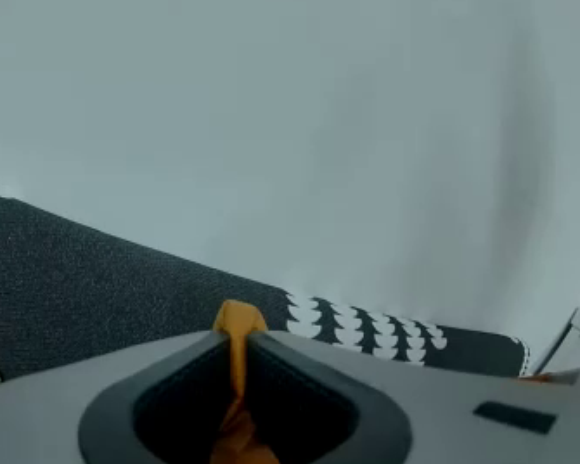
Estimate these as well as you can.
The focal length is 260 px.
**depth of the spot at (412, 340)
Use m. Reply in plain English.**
Along the camera's viewing axis, the spot at (412, 340) is 0.376 m out.

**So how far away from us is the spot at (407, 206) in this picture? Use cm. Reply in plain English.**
The spot at (407, 206) lies at roughly 35.7 cm from the camera.

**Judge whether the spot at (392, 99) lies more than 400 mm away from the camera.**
no

